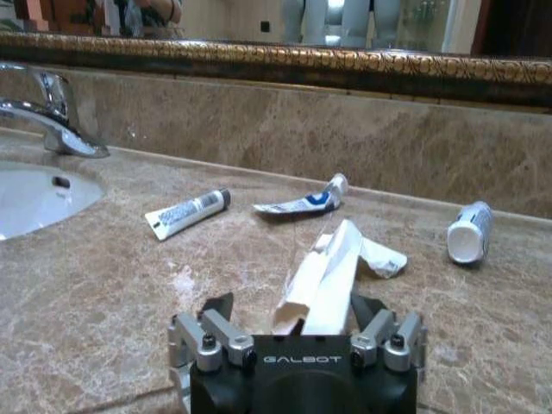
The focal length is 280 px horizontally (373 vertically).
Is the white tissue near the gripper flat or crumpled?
Crumpled

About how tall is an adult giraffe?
An adult giraffe is usually about 4.5 to 5.5 metres tall.

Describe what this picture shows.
A black and silver gripper is over a brown marble bathroom counter, with a crumpled white tissue at its jaws. Two tubes and a small white container lie farther back on the counter. A sink with a chrome faucet is on the left, and a framed mirror runs along the top.

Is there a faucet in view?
Yes, there is.

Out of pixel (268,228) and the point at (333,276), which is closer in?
The point at (333,276).

